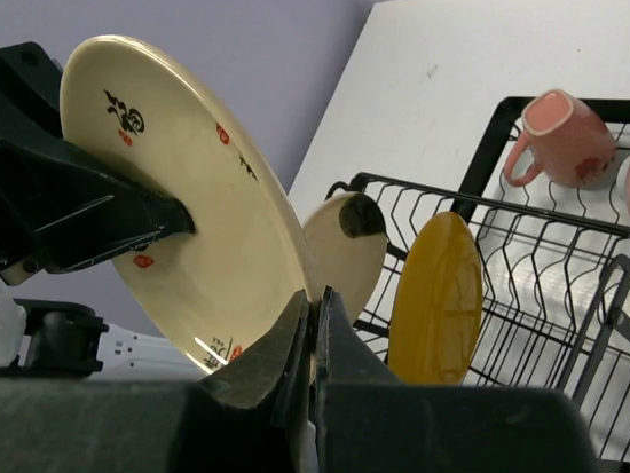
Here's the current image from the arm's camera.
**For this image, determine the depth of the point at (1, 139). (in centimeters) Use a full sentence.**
In this image, the depth of the point at (1, 139) is roughly 19.0cm.

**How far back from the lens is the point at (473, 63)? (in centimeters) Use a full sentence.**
From the lens, the point at (473, 63) is about 72.8cm away.

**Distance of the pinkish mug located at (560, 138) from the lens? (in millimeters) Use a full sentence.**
From the viewpoint of this photo, the pinkish mug located at (560, 138) is 454mm away.

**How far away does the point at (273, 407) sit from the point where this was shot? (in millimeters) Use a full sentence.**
The point at (273, 407) is at a depth of 51mm.

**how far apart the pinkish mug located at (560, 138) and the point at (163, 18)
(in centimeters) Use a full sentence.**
The distance of the pinkish mug located at (560, 138) from the point at (163, 18) is about 67.6cm.

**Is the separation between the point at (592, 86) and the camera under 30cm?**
No.

